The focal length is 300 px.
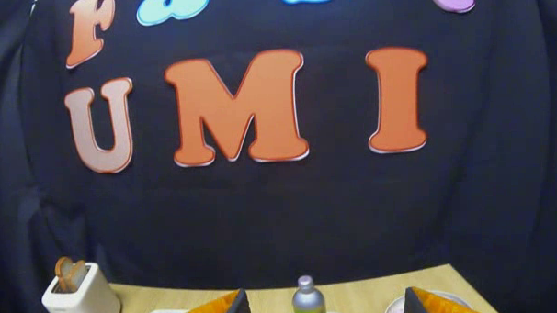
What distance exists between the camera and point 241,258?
0.813 m

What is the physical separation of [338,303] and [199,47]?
0.794m

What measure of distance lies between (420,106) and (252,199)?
0.505 m

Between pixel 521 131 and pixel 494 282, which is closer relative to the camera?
pixel 521 131

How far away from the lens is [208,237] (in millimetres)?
816

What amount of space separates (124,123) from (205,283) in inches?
23.56

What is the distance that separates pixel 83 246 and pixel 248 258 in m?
0.725

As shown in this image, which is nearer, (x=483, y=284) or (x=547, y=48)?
(x=547, y=48)

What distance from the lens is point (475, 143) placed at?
66.9 cm

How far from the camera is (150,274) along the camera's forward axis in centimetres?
89.5

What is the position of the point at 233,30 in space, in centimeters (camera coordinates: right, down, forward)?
(-12.3, -35.6, 68.4)

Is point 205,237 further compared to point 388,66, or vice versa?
point 205,237

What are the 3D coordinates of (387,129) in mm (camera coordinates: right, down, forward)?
(261, -77, 692)

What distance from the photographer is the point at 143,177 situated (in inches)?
31.83

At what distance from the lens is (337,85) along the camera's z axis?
2.241 feet

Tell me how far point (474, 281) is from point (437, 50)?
79.1 centimetres

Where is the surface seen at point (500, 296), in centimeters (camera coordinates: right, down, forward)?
(70.0, 52.6, 67.5)

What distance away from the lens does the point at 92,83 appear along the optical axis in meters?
0.769

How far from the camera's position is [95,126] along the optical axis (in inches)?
31.50

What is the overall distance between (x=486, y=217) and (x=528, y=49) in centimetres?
56.2

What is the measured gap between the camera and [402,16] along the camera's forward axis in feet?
2.061
